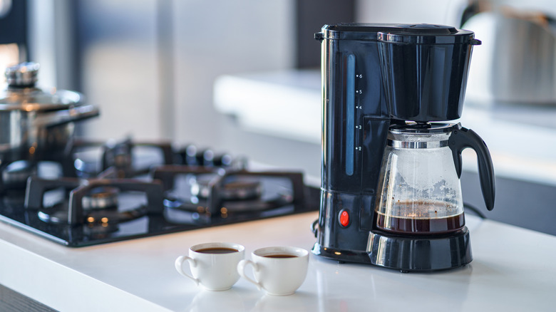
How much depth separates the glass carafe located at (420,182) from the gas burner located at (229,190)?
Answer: 0.32m farther.
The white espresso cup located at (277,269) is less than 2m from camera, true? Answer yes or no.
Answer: Yes.
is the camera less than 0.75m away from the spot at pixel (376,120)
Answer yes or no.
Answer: No.
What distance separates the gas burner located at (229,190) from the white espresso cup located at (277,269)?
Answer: They're about 0.43m apart.
